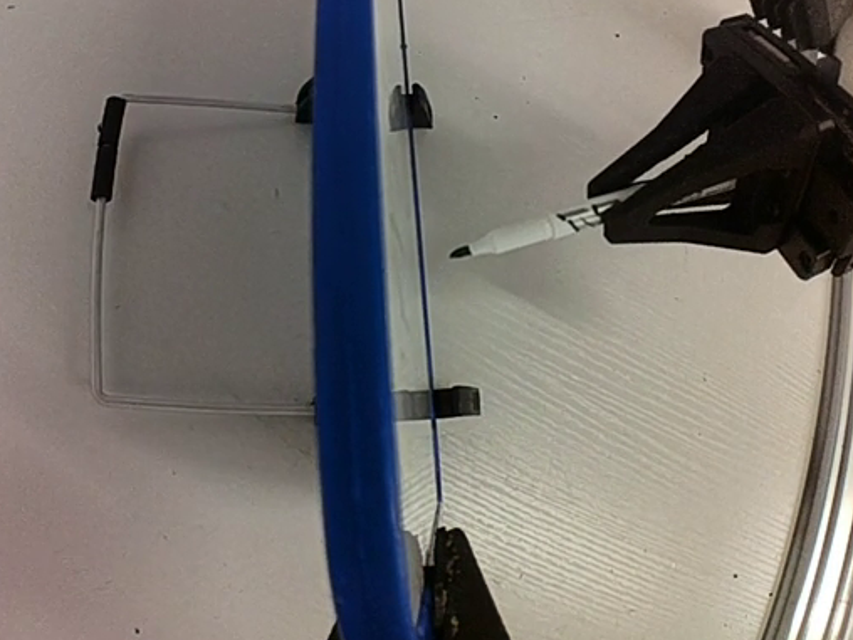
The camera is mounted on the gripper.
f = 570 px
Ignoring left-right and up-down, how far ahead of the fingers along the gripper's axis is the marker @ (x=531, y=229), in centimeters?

11.7 cm

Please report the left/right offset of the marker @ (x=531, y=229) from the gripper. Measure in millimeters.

36 mm to the right

